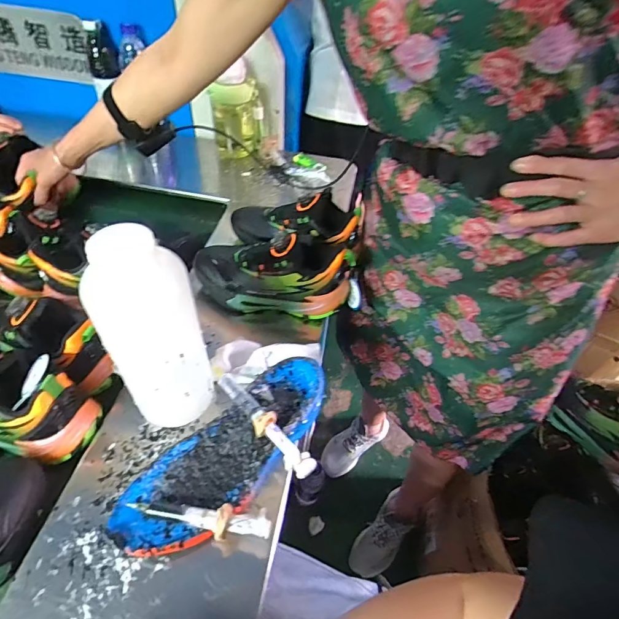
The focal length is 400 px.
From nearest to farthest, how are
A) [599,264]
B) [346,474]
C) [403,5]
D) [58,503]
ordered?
[403,5]
[58,503]
[599,264]
[346,474]

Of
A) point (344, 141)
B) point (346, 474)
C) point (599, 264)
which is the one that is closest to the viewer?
point (599, 264)

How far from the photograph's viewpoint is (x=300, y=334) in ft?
2.048

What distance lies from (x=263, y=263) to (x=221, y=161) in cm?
49.7

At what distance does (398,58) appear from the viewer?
0.361 m

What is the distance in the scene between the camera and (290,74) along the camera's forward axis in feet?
2.910

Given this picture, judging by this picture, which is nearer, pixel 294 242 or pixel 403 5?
pixel 403 5

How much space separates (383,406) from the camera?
802 millimetres

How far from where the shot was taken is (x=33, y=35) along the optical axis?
0.877m

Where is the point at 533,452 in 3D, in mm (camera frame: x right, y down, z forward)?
(406, 258, 731)

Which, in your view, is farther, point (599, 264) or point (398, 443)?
point (398, 443)

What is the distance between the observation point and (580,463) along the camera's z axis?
668mm

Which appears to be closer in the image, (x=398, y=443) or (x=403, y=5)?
(x=403, y=5)

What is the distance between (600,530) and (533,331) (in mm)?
366

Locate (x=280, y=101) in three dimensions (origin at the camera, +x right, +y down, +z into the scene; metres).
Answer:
(-0.064, -0.466, 0.907)

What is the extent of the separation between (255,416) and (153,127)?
48.4 cm

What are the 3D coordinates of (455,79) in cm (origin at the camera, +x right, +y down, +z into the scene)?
(12.6, -19.9, 35.1)

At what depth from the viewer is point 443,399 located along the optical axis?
0.679 m

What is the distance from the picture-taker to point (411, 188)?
467 mm

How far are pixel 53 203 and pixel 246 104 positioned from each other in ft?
1.424

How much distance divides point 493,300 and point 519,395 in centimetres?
16.2

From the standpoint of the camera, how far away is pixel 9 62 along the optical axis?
0.935 meters

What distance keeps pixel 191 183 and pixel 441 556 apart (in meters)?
1.054
